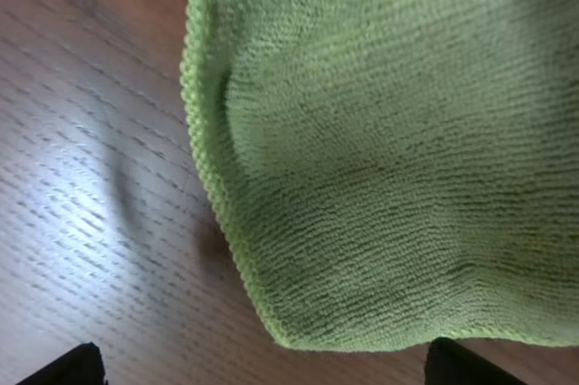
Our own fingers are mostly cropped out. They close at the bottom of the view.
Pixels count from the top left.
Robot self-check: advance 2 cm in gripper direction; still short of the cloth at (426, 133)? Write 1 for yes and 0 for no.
1
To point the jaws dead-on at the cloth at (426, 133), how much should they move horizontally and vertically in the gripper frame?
0.044 m to the right / 0.049 m up
